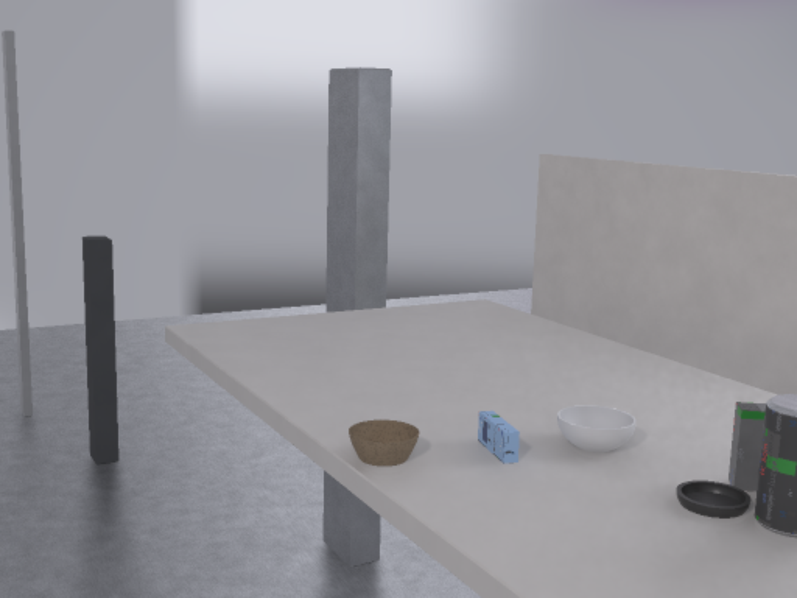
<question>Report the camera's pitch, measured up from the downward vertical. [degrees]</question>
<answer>79°</answer>
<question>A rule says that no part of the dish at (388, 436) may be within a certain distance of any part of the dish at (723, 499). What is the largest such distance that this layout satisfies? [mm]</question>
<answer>276 millimeters</answer>
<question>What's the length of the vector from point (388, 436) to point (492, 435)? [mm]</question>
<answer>119 millimeters</answer>
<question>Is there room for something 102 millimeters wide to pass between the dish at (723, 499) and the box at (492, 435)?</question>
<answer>Yes</answer>
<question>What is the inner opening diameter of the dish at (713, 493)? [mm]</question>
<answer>62 millimeters</answer>
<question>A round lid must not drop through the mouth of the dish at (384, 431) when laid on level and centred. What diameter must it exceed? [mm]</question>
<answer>77 millimeters</answer>
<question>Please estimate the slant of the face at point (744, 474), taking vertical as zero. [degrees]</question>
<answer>0°</answer>
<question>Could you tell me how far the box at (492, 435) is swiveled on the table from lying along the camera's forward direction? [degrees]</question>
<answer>17°</answer>
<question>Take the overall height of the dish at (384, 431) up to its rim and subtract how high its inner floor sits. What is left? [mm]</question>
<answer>24 millimeters</answer>
